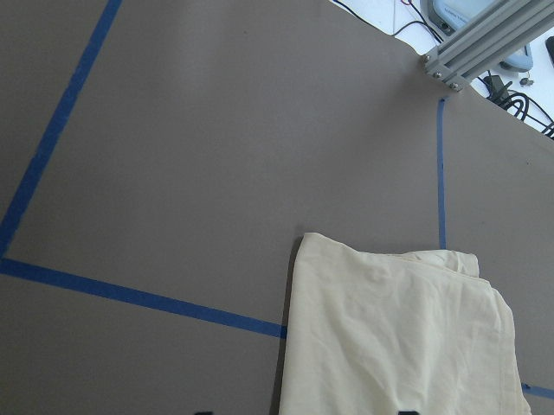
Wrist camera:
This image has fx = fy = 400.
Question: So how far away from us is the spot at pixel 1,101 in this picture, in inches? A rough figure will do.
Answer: I'd estimate 11 inches.

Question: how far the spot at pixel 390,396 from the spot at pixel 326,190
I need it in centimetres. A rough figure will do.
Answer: 20 centimetres or so.

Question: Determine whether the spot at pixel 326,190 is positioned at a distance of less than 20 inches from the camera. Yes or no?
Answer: Yes.

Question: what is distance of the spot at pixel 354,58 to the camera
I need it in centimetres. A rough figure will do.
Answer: Somewhere near 49 centimetres.

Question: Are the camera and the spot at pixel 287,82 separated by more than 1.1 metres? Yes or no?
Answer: No.

